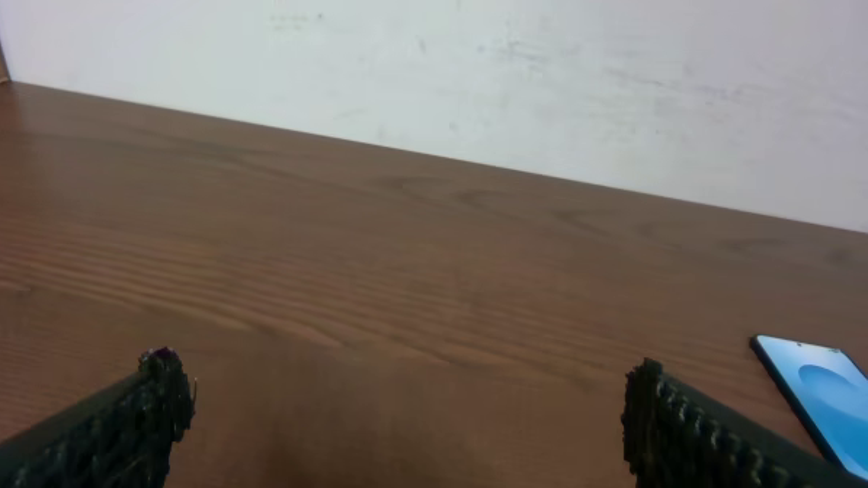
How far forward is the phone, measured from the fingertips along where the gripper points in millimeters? 199 mm.
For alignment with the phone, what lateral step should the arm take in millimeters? 316 mm right.
